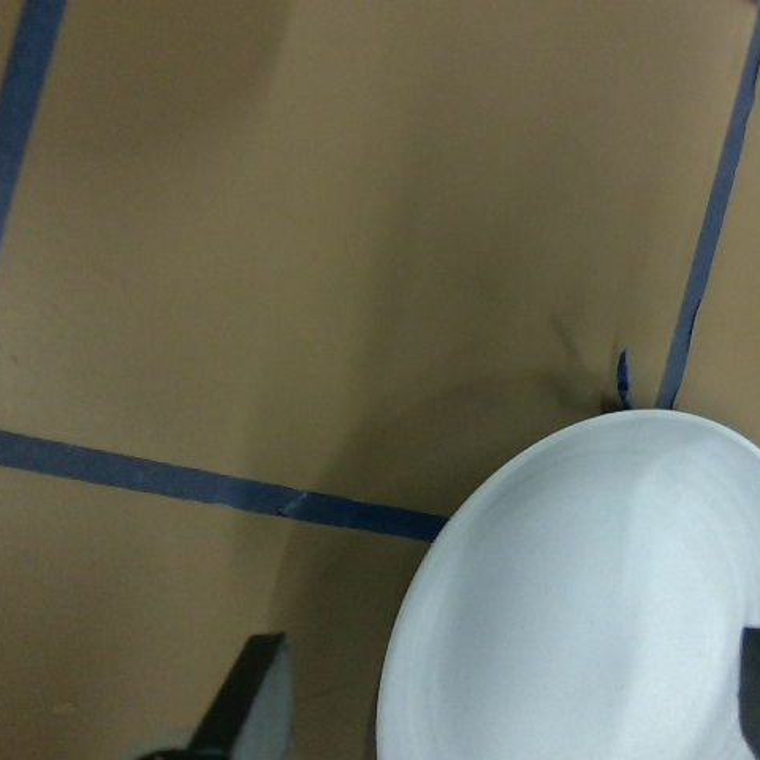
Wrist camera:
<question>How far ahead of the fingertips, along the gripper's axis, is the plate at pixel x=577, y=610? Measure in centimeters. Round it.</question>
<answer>12 centimetres</answer>
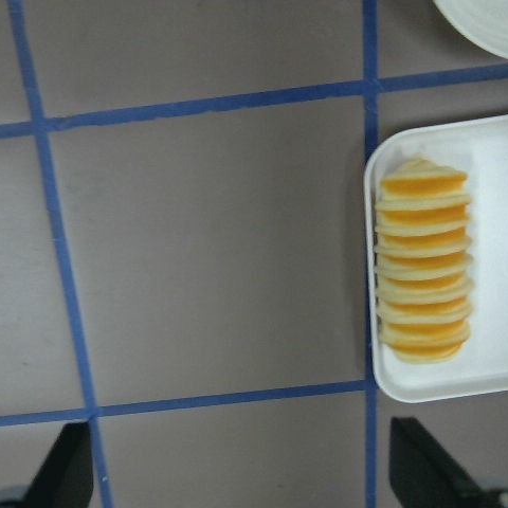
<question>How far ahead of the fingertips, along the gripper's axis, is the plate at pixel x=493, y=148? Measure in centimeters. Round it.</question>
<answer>21 centimetres</answer>
